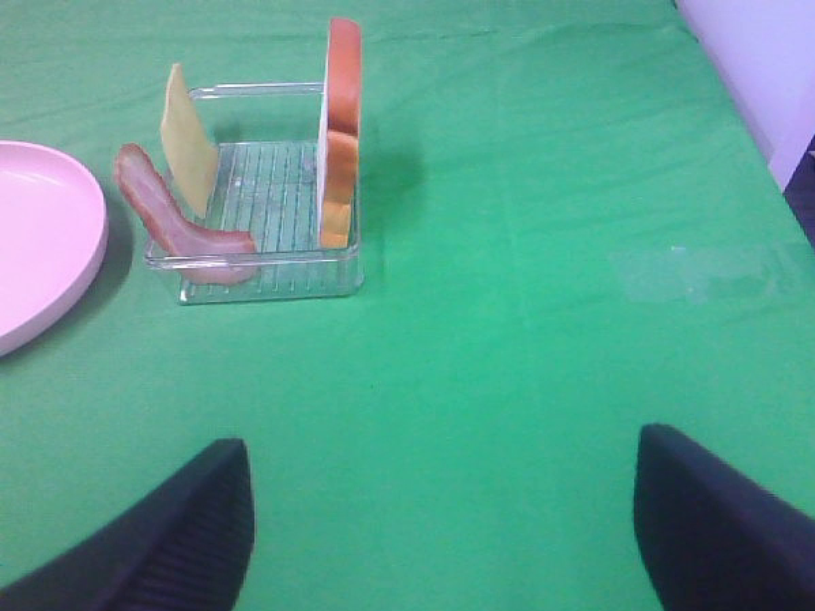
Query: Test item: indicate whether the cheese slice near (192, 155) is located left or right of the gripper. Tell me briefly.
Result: My answer: left.
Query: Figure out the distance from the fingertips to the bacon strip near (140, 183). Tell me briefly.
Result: Around 0.373 metres to the bacon strip near (140, 183).
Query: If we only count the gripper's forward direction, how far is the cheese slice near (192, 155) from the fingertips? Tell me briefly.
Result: 0.413 metres more.
